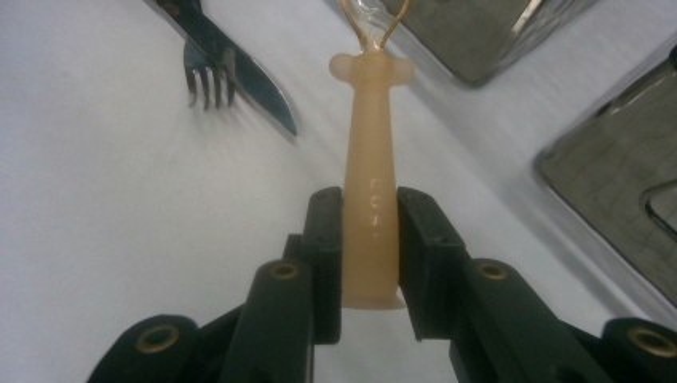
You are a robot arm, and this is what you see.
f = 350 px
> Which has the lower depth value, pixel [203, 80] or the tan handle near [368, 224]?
The tan handle near [368, 224].
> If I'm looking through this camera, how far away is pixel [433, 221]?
80 millimetres.
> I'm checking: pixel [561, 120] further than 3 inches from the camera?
Yes.
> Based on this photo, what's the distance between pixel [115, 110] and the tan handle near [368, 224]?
153 millimetres.
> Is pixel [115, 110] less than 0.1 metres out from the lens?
No.
